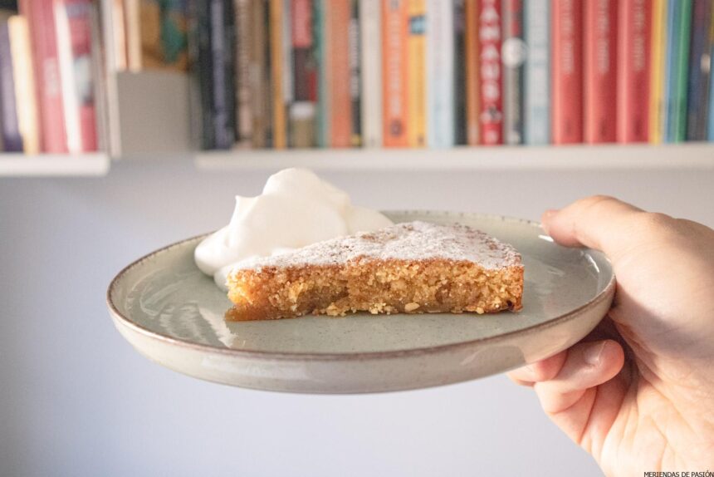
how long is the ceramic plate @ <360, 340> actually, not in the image 183 millimetres
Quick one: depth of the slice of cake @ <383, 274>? 425 millimetres
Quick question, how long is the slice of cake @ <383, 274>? 120 millimetres
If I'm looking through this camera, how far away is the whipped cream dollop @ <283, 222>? 470 millimetres
